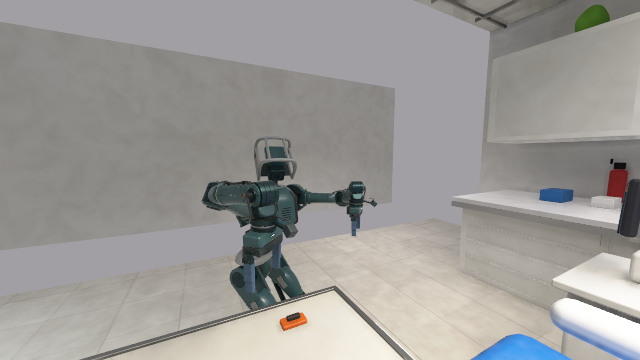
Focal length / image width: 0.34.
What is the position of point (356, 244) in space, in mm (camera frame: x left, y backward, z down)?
(-574, -3720, 1014)

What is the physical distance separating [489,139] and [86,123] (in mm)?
5884

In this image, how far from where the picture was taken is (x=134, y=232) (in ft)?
13.83

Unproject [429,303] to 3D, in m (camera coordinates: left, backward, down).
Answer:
(-1.037, -2.241, 1.170)

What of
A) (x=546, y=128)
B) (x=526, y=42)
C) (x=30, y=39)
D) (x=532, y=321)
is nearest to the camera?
(x=532, y=321)

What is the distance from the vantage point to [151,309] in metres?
2.16

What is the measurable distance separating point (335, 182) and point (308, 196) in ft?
15.06

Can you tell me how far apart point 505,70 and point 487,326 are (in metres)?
2.65

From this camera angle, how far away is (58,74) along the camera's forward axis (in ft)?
11.82

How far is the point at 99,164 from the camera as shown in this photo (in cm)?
391.5

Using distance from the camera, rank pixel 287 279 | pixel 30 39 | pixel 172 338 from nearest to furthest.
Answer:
1. pixel 172 338
2. pixel 287 279
3. pixel 30 39

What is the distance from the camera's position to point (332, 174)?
5960mm

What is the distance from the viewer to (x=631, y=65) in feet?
6.25

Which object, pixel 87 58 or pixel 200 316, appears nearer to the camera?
pixel 200 316

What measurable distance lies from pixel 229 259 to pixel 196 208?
6.373 ft

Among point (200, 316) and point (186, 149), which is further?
point (186, 149)

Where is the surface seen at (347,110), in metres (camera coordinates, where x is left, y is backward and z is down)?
(-0.696, -5.985, -1.758)

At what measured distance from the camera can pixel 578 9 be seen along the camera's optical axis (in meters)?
2.65

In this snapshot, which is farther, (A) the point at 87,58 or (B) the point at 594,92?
(A) the point at 87,58

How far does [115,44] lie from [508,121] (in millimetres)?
5812

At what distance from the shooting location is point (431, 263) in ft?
10.06

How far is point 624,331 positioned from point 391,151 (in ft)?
20.97

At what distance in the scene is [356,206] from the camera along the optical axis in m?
1.12
